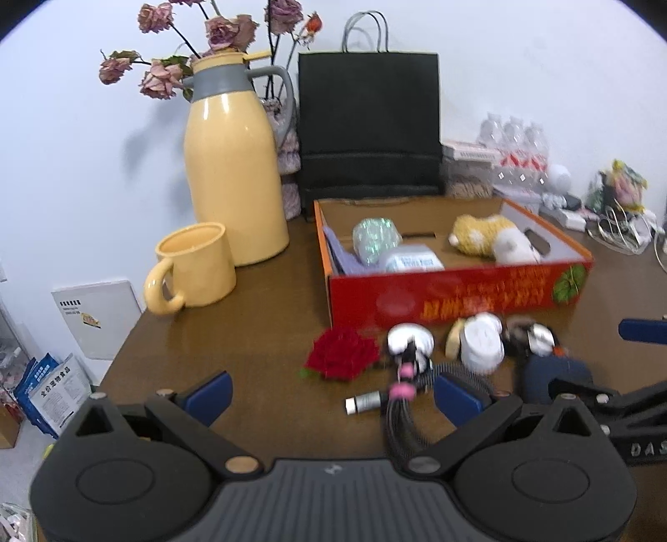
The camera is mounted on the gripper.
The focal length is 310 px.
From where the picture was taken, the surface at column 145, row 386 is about 25.7 cm away.
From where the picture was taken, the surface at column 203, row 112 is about 32.9 cm away.
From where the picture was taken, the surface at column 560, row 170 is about 55.2 cm away.
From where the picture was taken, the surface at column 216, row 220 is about 39.9 cm away.
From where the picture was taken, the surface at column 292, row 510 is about 4.6 cm away.
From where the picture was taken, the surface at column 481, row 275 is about 27.1 cm away.
